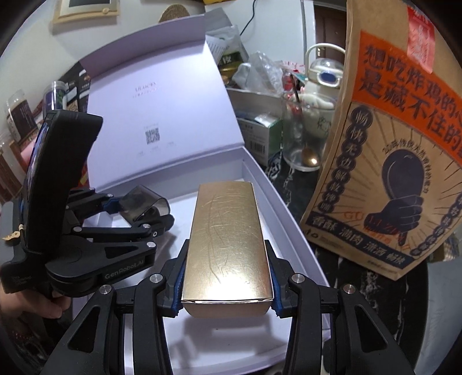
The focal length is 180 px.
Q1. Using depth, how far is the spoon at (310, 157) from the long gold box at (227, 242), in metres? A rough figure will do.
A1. Best guess: 0.22 metres.

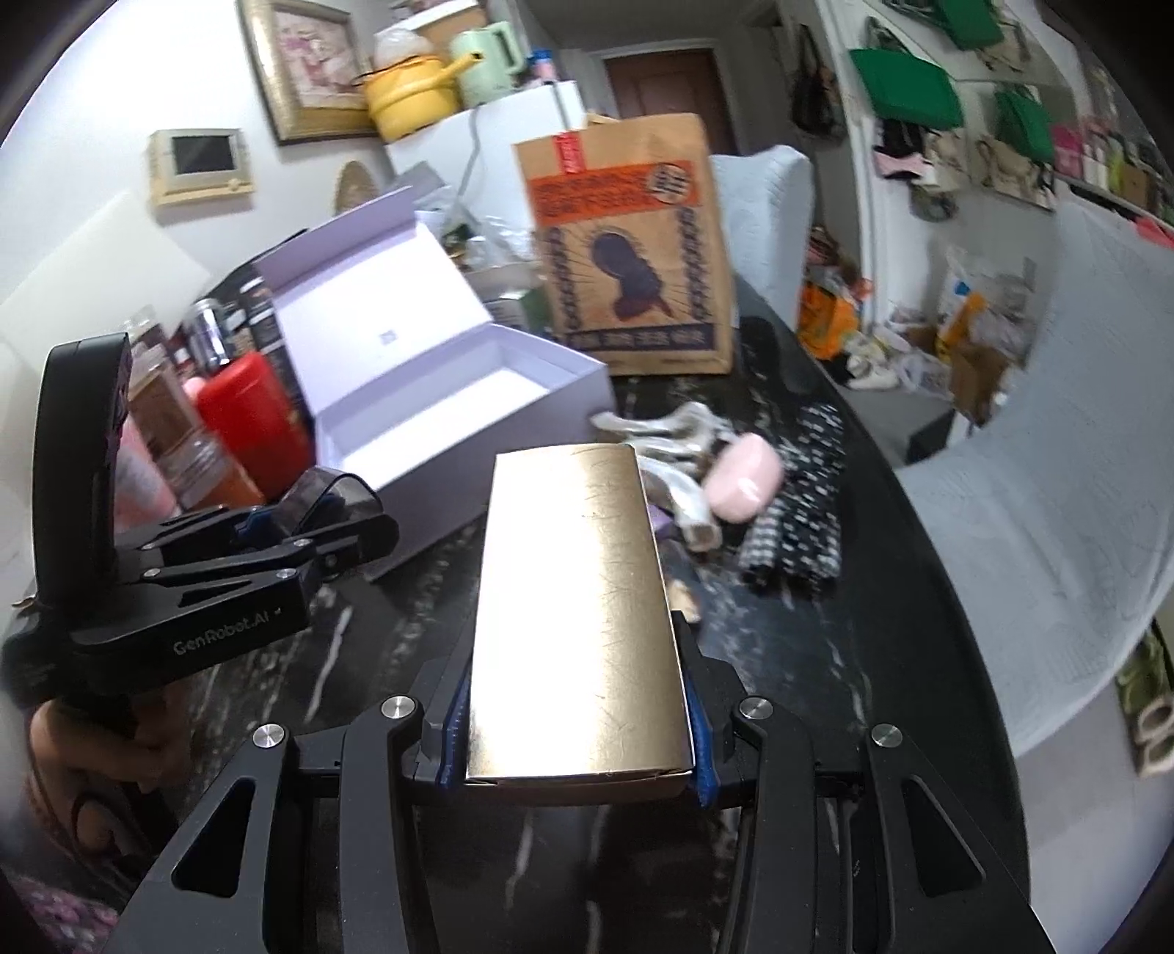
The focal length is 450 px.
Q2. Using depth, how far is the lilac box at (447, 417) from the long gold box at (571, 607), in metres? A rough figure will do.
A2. Best guess: 0.38 metres.

